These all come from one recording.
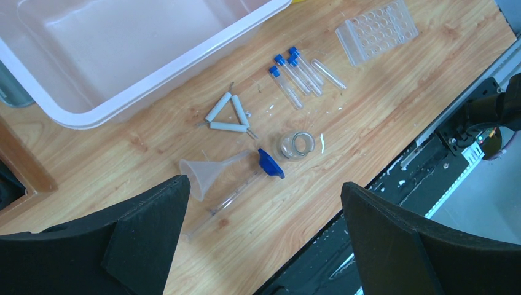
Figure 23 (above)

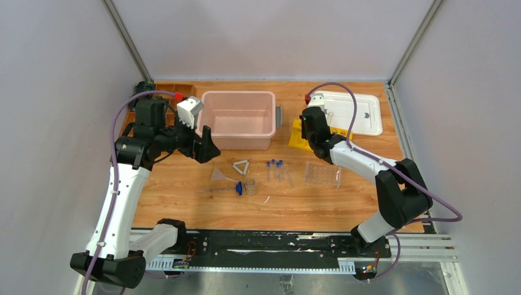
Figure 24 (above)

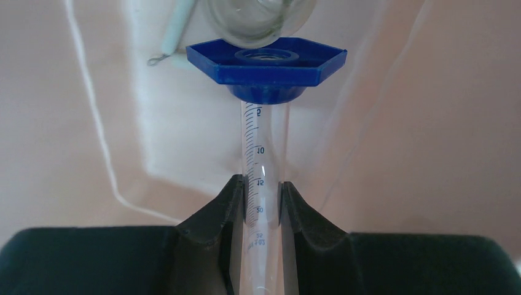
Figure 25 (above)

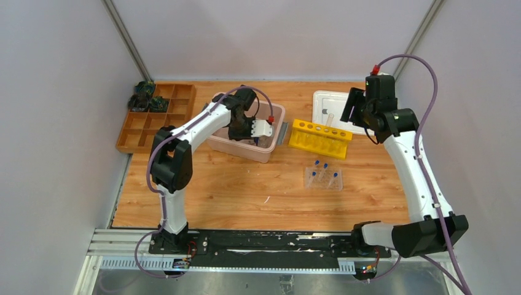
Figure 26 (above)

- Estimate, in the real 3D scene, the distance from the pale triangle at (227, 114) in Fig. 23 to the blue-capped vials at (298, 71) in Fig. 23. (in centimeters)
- distance from the pale triangle at (227, 114) in Fig. 23 to the blue-capped vials at (298, 71) in Fig. 23 is roughly 14.4 cm
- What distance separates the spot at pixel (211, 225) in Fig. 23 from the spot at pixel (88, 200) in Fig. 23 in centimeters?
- The vector from the spot at pixel (211, 225) in Fig. 23 to the spot at pixel (88, 200) in Fig. 23 has a length of 17.1 cm.
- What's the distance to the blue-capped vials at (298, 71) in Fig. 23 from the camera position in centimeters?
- The range from the camera to the blue-capped vials at (298, 71) in Fig. 23 is 45.0 cm.
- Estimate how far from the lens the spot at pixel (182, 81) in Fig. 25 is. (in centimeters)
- The spot at pixel (182, 81) in Fig. 25 lies at roughly 20.8 cm from the camera.
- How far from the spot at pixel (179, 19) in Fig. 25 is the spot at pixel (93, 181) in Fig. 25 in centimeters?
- Taking depth into account, the spot at pixel (93, 181) in Fig. 25 and the spot at pixel (179, 19) in Fig. 25 are 15.9 cm apart.
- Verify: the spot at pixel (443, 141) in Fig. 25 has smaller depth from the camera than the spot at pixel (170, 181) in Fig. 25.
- Yes
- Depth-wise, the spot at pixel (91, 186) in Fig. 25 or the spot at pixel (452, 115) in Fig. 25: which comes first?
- Of the spot at pixel (91, 186) in Fig. 25 and the spot at pixel (452, 115) in Fig. 25, the shallower in depth is the spot at pixel (452, 115) in Fig. 25.
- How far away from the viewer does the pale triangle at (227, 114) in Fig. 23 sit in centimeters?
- The camera sees the pale triangle at (227, 114) in Fig. 23 at a depth of 41.4 cm.
